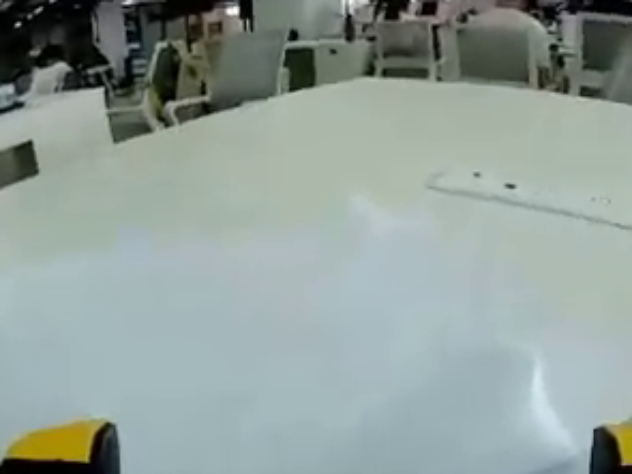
which one closer to camera, point (196, 234) or point (159, 406)? Point (159, 406) is closer to the camera.
which one closer to camera, point (174, 380) or point (472, 234)? Point (174, 380) is closer to the camera.
which one closer to camera, point (564, 164) or point (504, 357)? Point (504, 357) is closer to the camera.
What distance is point (80, 397) from the camera at? Roughly is fine. About 16 centimetres.
Measure how far point (472, 234) and point (174, 380) are from each other. Roughly is fine. Just about 18 centimetres.
